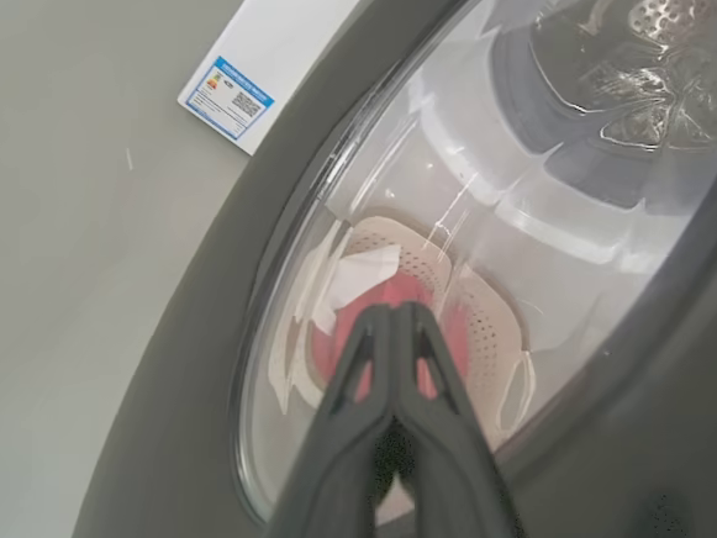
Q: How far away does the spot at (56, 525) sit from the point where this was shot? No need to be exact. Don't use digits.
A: twenty-three inches
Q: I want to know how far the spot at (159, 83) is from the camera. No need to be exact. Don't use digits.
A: thirty inches
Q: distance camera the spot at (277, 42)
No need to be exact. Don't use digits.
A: twenty-two inches
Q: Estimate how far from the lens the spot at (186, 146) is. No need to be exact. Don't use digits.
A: thirty inches
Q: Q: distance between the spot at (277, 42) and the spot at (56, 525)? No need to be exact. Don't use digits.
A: twenty inches
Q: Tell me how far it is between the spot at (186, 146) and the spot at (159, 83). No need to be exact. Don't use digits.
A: three inches
